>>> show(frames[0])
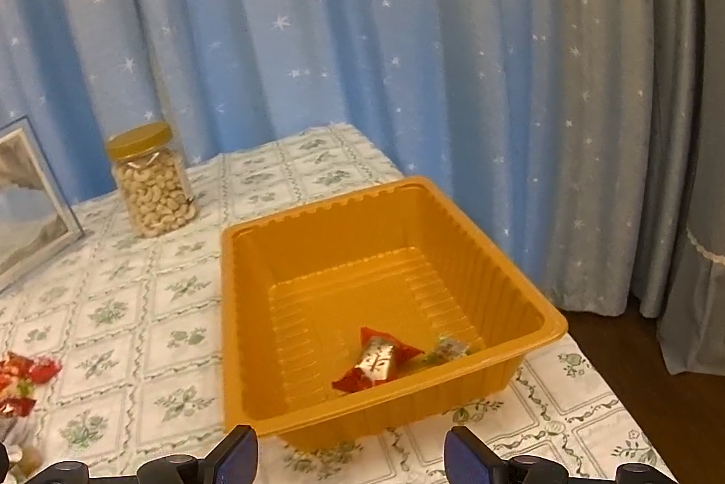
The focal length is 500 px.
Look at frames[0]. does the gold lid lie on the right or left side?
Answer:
left
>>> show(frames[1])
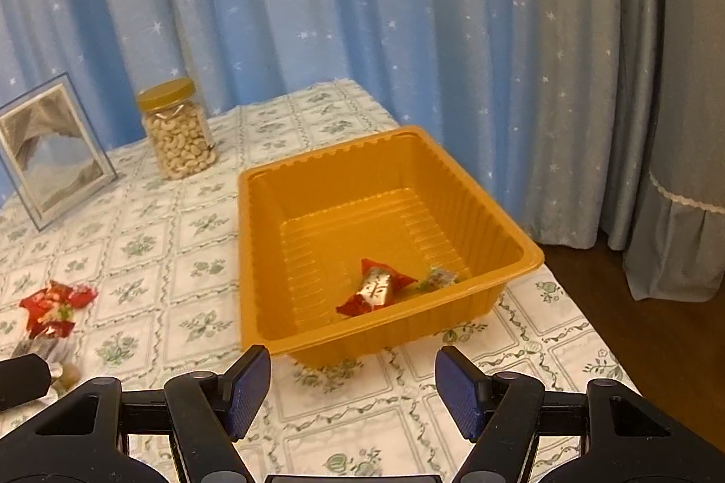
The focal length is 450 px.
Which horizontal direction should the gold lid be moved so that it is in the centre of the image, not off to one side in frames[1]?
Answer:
right
